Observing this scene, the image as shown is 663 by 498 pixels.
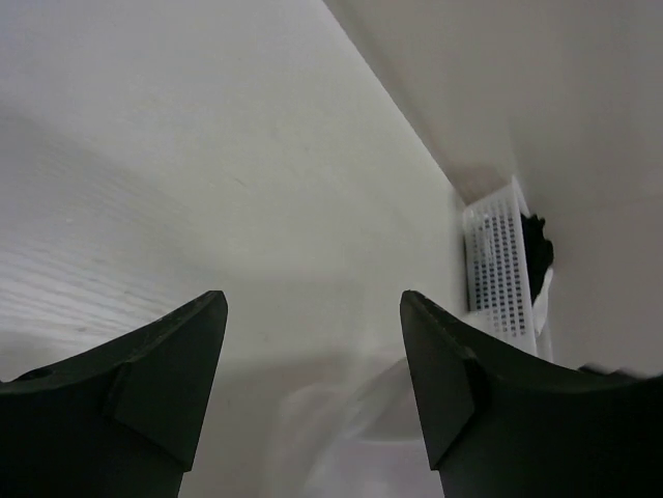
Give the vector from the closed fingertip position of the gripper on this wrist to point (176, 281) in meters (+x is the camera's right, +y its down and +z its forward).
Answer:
(-0.080, -0.001, 0.083)

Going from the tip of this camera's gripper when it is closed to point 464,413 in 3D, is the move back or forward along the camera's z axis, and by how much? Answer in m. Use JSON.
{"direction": "back", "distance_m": 0.068}

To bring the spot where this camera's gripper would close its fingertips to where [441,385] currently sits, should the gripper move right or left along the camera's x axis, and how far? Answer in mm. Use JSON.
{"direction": "right", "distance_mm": 33}

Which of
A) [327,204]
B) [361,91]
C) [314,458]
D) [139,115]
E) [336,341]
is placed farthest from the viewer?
[361,91]

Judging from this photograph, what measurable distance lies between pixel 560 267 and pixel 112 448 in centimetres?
93.2

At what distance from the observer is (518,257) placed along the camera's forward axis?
0.647 meters

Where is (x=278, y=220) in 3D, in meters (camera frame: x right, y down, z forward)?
(-0.036, -0.027, 0.318)

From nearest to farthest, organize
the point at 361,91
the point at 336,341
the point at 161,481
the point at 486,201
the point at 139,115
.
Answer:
the point at 161,481, the point at 139,115, the point at 336,341, the point at 361,91, the point at 486,201

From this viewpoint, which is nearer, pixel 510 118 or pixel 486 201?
pixel 510 118

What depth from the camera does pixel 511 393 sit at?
6.0cm

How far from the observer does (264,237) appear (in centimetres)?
30.2

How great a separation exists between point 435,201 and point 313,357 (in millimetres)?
428

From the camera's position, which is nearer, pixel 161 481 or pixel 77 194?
pixel 161 481

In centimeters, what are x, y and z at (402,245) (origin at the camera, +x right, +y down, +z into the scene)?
(10.1, -1.2, 52.0)

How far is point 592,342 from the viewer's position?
761 mm

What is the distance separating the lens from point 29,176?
0.583 feet

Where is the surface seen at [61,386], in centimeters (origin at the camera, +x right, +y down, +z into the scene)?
(-4.2, 2.1, 6.4)

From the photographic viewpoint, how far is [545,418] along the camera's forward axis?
0.052 meters

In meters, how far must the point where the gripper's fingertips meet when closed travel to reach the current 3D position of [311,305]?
0.187

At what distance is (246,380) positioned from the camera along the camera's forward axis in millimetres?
262

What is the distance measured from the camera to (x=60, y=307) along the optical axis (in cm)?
17.9

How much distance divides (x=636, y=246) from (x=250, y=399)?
32.71 inches

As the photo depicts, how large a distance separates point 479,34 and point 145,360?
1.864 feet

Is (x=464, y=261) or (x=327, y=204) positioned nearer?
(x=327, y=204)

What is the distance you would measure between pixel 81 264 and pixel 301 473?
20.9 centimetres

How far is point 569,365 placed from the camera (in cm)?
76.9

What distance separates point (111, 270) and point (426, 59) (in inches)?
19.93
